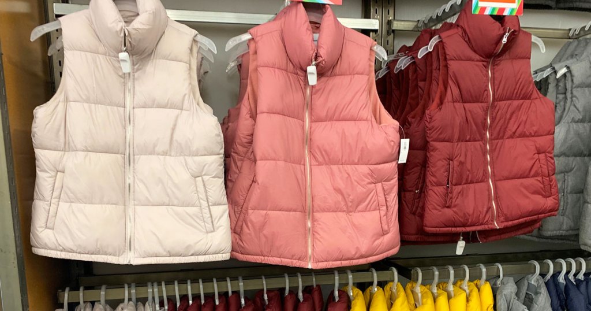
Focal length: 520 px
nearest pick (the white plastic hanger @ (418, 288), the vest pocket @ (55, 200)): vest pocket
the vest hem @ (124, 258) real-world length (metres): 0.5
the zipper @ (128, 150) range from camera (metres): 1.3
the zipper @ (128, 150) length (metres): 0.6
camera depth of the vest armhole @ (375, 97) (metres): 1.5
